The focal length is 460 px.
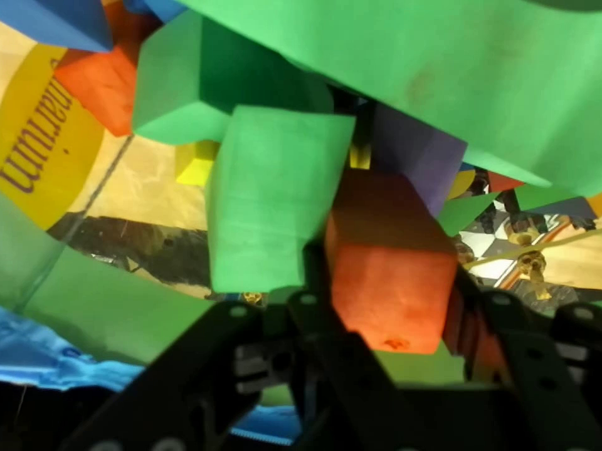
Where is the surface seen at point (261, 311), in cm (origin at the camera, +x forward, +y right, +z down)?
(12.5, -1.1, 2.3)

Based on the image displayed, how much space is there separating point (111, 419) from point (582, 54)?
127 millimetres

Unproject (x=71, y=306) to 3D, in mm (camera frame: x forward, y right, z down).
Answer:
(160, -81, 29)

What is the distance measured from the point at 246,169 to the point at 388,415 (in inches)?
3.45

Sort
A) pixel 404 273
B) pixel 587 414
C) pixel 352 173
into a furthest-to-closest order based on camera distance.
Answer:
pixel 352 173 > pixel 404 273 > pixel 587 414

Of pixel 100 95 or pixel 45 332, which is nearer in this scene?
pixel 45 332

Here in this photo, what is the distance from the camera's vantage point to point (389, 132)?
198 millimetres

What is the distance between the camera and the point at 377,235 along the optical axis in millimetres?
146

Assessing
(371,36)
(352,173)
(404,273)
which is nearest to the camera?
(371,36)

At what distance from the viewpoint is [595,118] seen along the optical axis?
0.123 metres

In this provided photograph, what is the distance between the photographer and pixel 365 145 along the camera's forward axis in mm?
206

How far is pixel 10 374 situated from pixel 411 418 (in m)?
0.131

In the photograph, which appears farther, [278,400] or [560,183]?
[278,400]

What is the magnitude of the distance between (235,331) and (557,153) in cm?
10.3

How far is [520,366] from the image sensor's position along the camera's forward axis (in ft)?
0.306

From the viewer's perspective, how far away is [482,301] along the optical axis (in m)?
0.128

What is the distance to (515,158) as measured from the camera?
134 millimetres

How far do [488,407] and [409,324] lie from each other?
5.8 cm

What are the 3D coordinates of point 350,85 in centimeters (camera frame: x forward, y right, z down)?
(11.5, 1.2, -3.5)

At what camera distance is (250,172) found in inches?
5.62

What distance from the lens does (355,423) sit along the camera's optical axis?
2.96 inches

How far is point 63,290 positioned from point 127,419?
9.7 centimetres

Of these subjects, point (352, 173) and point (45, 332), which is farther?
point (352, 173)
